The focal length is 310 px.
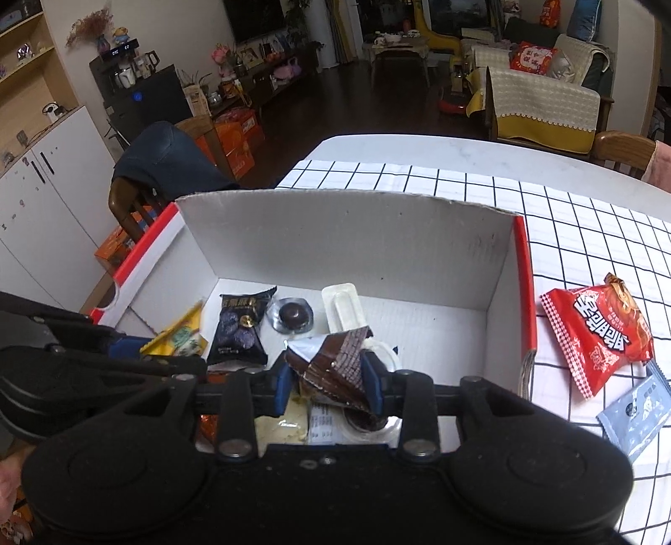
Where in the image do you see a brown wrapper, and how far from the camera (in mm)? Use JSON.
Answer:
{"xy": [335, 360], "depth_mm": 131}

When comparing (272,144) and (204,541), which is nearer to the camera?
(204,541)

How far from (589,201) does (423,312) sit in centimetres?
31.8

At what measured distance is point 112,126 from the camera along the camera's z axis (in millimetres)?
1531

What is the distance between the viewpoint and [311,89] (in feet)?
9.97

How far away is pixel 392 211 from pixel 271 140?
2.38 m

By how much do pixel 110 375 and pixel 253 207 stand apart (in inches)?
6.79

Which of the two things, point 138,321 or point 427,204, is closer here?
point 427,204

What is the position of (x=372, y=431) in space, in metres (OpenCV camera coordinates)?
(0.026, 0.087, 0.171)

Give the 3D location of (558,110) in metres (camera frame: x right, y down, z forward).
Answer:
(1.300, -0.991, 1.189)

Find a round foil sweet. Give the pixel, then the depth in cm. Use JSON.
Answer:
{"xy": [292, 315], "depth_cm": 27.3}

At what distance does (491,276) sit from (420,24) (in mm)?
4720

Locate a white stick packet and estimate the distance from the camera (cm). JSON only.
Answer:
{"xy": [342, 308], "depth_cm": 22.7}

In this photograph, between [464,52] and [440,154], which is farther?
[464,52]

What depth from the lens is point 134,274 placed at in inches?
8.55

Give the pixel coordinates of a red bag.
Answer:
(599, 330)

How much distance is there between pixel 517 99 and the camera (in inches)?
50.54

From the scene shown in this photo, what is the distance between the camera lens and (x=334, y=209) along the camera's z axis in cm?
21.8

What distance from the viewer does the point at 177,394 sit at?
79mm

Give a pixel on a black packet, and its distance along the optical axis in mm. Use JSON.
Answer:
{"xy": [238, 327], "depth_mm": 252}

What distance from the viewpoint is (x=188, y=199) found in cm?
25.0

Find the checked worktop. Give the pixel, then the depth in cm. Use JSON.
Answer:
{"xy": [545, 201], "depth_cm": 31.9}

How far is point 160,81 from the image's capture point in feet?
4.93
